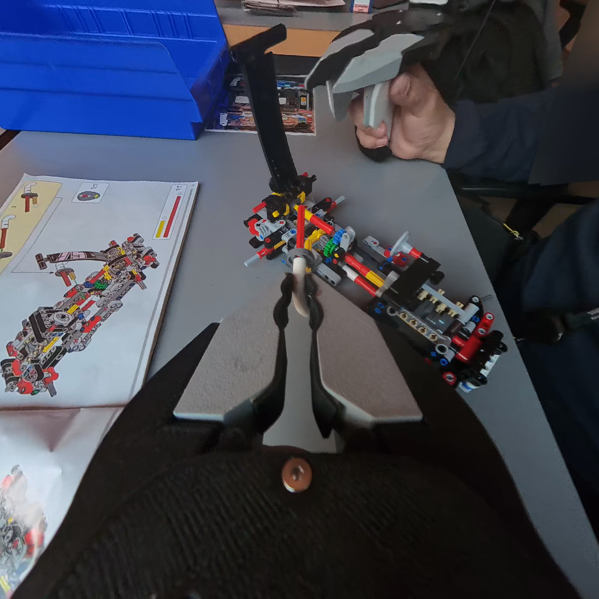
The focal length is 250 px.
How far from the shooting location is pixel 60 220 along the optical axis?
0.865 ft

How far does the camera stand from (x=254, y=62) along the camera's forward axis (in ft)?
0.50

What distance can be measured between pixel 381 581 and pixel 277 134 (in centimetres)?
23.0

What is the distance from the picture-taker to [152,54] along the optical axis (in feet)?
0.85

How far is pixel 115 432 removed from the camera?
61mm

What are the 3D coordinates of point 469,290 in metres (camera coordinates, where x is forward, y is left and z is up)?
(0.240, -0.163, 0.008)

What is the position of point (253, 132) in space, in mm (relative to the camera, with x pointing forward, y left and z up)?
(362, 66, 241)

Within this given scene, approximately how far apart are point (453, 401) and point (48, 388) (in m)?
0.25

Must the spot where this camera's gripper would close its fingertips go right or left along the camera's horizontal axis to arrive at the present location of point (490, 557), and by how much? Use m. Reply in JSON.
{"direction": "right", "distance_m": 0.031}

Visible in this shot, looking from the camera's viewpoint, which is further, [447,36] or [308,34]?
[308,34]

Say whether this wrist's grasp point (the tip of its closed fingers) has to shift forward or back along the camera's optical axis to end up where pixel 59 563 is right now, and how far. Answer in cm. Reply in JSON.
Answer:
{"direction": "back", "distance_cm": 11.0}

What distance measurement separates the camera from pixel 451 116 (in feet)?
1.00

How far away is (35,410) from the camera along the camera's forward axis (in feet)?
0.57

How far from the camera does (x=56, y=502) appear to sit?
0.439 feet

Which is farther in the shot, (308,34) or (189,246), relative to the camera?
(308,34)

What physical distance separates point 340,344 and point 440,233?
0.826 feet

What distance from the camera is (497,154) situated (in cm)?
32.3

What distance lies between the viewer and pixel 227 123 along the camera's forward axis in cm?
37.2

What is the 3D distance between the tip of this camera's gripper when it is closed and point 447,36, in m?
0.26

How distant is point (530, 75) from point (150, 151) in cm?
98.7

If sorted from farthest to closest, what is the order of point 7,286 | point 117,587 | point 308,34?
point 308,34 > point 7,286 > point 117,587

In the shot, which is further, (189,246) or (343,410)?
(189,246)

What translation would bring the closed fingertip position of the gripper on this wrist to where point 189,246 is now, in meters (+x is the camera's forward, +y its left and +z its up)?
(0.104, 0.112, 0.039)

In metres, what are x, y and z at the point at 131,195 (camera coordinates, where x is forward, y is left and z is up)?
(0.285, 0.191, 0.118)

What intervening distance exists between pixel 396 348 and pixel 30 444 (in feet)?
0.69

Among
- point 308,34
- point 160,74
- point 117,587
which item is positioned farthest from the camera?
point 308,34

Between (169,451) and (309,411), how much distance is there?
13.9 centimetres
